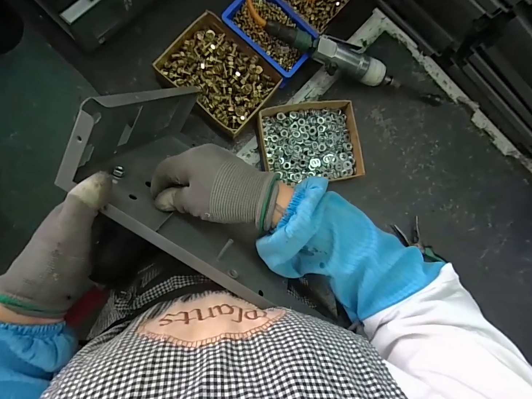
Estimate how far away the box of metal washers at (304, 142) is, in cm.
52.2
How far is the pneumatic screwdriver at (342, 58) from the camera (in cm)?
51.9
